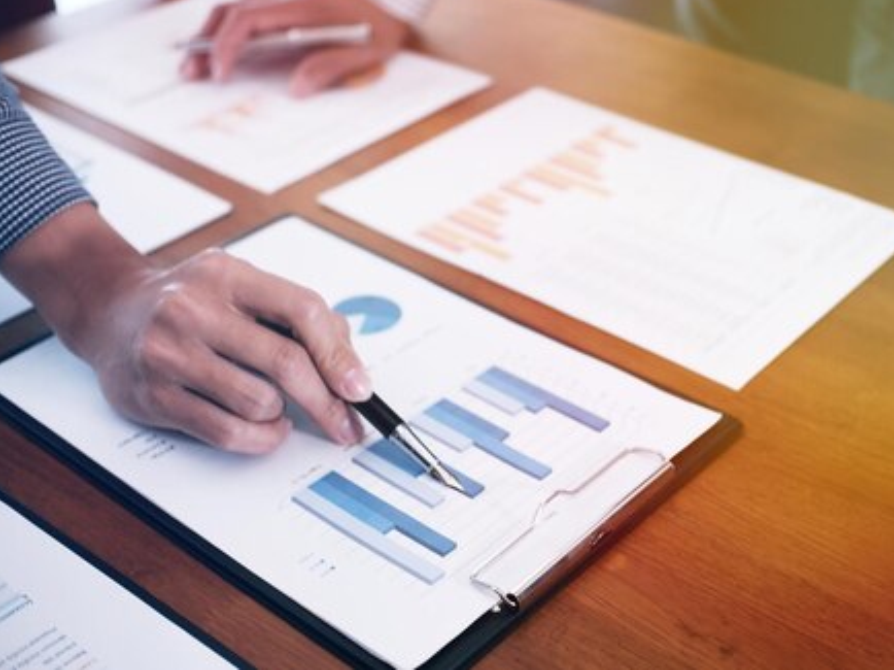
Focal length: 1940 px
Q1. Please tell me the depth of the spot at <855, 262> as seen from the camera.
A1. approx. 944 mm

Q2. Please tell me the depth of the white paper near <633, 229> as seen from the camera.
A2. approx. 966 mm

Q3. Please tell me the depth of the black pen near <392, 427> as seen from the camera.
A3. approx. 799 mm

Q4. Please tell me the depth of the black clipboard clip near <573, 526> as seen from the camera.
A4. approx. 769 mm

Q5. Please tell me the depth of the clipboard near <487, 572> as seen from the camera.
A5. approx. 749 mm

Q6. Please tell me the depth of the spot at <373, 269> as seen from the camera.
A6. approx. 930 mm

